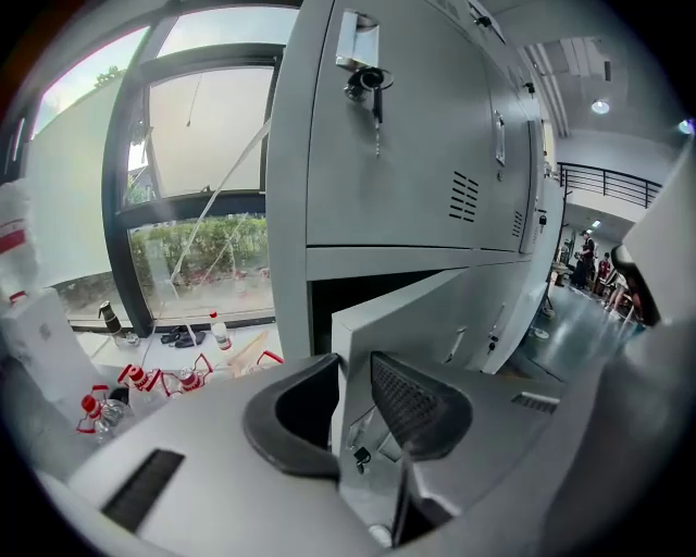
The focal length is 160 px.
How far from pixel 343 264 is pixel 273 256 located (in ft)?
0.20

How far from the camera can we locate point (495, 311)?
16.36 inches

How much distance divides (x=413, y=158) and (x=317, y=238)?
0.416 feet

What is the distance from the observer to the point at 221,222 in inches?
28.26

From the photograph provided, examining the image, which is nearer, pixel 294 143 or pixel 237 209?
pixel 294 143

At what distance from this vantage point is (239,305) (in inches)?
35.38

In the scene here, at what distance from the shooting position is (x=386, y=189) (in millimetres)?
140

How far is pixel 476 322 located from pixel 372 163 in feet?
1.41

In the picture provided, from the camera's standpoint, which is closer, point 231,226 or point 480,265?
point 480,265

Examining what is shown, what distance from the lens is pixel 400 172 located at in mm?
140

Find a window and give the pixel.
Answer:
(197, 186)

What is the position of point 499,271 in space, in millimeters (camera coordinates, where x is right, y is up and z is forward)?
(367, 11, 324)

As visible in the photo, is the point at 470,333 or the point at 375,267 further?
the point at 470,333

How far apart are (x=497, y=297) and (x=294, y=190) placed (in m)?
0.55

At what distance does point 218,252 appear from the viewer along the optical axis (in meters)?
0.76

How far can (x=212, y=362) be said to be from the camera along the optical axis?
0.56m

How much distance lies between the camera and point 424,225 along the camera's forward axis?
6.81 inches

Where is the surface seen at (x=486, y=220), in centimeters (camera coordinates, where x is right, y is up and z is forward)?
(23.3, 9.5, 22.7)
